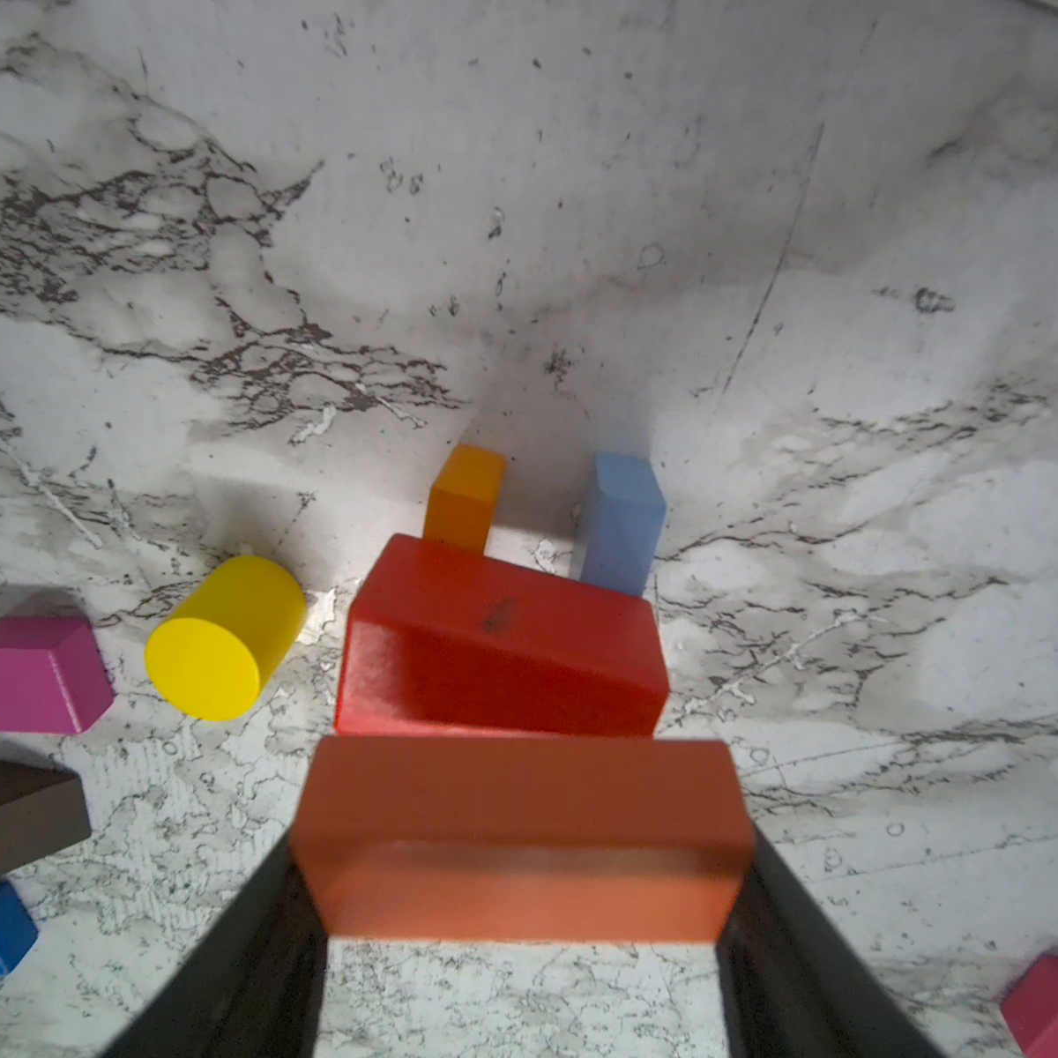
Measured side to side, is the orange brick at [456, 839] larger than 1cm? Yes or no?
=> yes
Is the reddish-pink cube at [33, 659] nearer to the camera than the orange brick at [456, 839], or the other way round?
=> the orange brick
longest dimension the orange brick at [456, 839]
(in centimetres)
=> approximately 6.0cm
